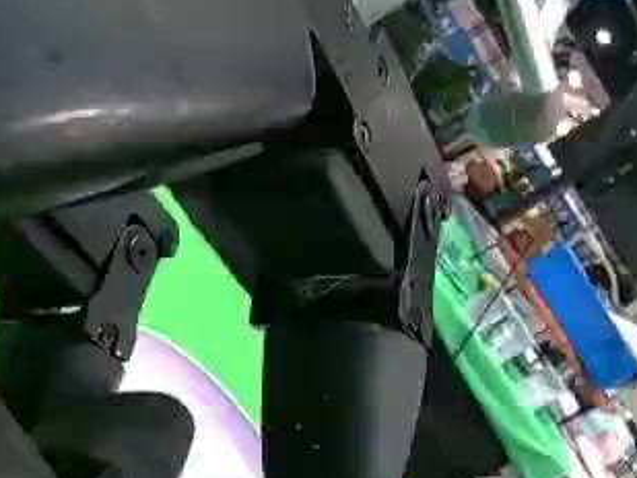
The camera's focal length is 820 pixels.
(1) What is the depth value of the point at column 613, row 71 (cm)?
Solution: 568.6 cm
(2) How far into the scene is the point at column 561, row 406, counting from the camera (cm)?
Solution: 135.4 cm
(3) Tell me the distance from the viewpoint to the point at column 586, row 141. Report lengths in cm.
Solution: 254.8 cm
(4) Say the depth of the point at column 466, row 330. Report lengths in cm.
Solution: 114.8 cm
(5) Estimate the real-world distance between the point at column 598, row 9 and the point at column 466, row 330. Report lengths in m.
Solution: 5.108 m
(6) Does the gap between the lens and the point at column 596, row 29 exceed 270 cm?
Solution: yep
